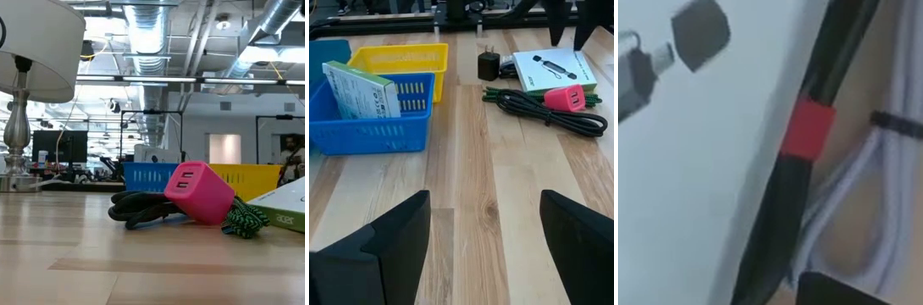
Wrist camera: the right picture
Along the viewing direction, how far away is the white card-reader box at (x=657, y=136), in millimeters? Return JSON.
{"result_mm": 116}
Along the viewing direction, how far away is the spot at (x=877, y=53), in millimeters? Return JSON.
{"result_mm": 155}
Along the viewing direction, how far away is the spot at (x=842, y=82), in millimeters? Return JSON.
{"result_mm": 156}
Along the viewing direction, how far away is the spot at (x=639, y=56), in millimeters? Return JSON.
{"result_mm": 114}
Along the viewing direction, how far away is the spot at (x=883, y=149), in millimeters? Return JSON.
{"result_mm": 144}
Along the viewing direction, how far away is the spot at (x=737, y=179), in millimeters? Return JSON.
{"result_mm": 114}
